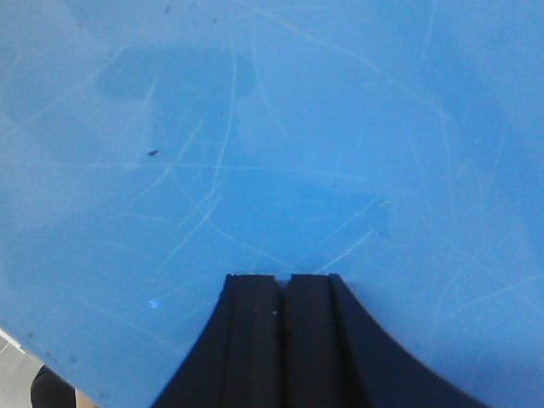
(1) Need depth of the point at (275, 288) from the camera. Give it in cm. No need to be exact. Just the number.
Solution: 11
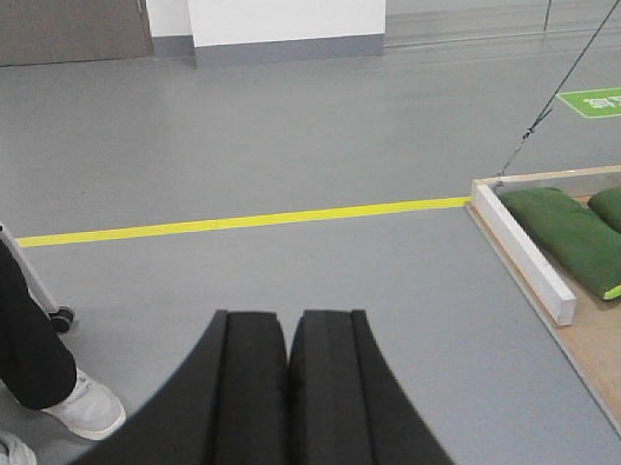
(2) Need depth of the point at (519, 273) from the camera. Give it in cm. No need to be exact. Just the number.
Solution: 151
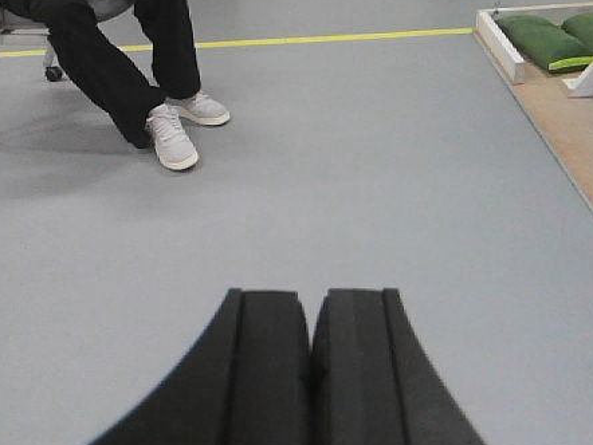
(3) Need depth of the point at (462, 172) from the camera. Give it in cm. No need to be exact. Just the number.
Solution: 178
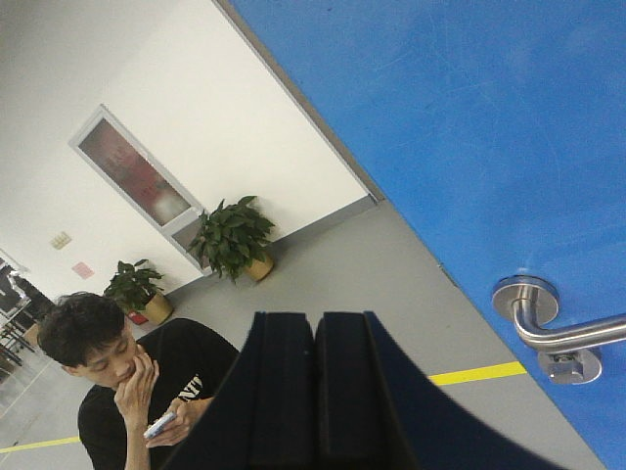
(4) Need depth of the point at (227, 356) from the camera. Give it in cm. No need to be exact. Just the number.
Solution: 152
